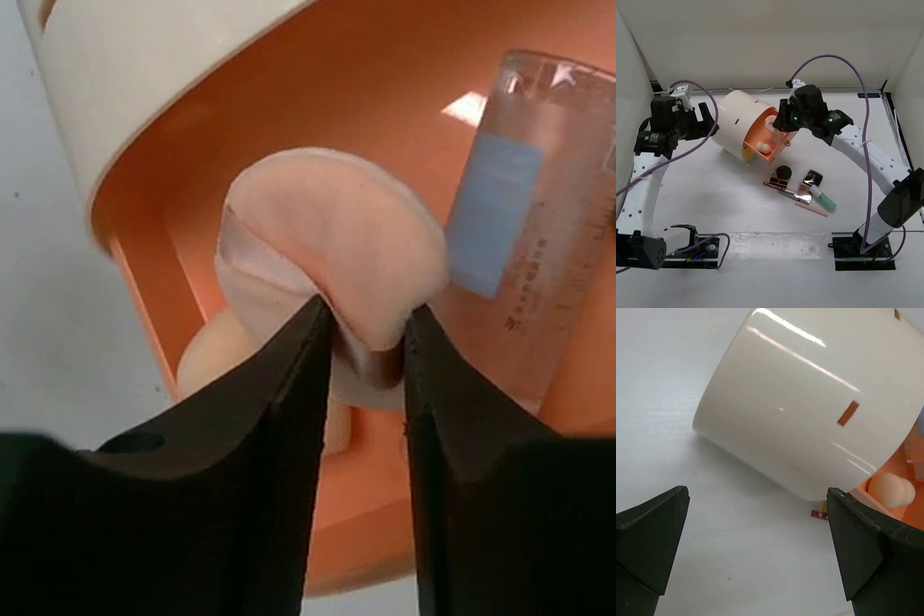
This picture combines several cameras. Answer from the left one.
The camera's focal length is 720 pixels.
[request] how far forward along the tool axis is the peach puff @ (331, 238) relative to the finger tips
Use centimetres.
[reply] 0.8 centimetres
